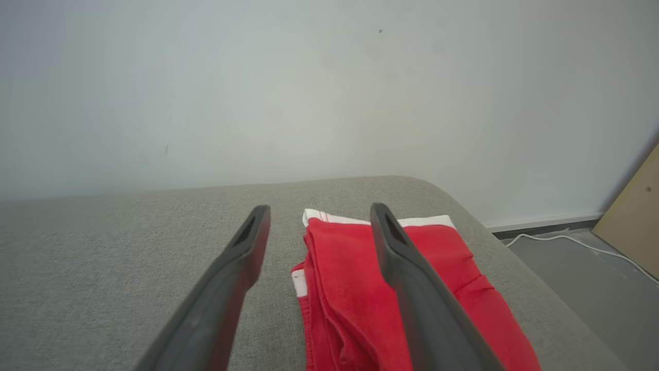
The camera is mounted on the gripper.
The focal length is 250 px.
Query: Camera-to-point at <421, 345> range?
Result: 6.3 centimeters
Query: Can you see the plain white wall? Answer yes or no.
Result: Yes
Query: Need depth of the point at <286, 129> from the camera.
Result: 44.4 centimeters
